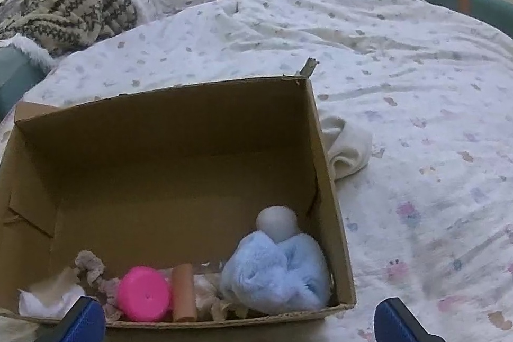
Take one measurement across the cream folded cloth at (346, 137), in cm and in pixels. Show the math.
Actual size ≈ 6.4 cm
Opposite edges: (341, 117), (356, 173)
Size in pixels = √((356 - 341)² + (173 - 117)²) = 58 px
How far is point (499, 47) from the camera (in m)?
0.629
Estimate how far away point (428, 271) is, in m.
0.270
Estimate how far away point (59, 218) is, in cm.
32.0
